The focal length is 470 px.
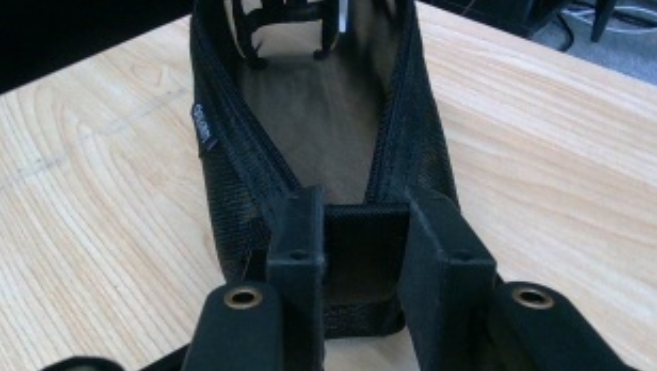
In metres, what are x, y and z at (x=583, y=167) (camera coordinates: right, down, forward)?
(0.123, -0.009, 0.228)

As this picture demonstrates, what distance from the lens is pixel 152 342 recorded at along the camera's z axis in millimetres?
162

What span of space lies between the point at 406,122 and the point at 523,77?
17.8cm

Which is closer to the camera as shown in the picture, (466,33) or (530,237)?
(530,237)

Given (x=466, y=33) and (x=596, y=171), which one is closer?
(x=596, y=171)

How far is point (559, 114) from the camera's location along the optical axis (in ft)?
0.85

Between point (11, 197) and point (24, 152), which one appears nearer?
point (11, 197)

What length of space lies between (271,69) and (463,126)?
0.12 meters

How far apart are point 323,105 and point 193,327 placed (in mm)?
138

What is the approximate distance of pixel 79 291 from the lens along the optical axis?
0.18 metres

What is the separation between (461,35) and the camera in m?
0.32

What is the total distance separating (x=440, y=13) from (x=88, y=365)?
0.34 meters

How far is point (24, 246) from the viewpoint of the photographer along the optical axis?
19.3 centimetres

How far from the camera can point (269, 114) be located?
9.86 inches

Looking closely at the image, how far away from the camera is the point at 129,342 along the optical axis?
0.533 ft

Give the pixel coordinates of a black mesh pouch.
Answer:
(323, 120)

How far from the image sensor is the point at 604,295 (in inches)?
6.98

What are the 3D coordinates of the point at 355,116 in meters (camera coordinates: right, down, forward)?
(0.014, -0.036, 0.247)
